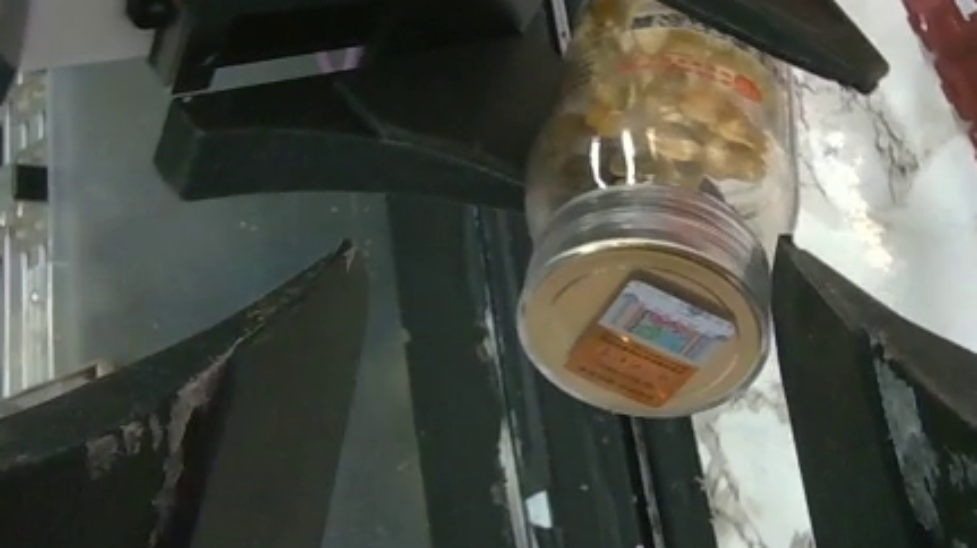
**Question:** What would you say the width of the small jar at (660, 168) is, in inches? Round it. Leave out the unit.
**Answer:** 2

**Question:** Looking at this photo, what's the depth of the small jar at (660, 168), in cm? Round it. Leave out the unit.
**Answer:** 14

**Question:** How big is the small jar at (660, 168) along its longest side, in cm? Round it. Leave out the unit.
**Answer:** 7

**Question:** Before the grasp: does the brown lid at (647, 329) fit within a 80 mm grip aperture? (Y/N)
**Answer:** Y

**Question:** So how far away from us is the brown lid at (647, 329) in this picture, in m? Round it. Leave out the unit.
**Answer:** 0.14

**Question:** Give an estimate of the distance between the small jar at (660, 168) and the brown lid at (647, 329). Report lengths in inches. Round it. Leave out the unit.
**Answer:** 1

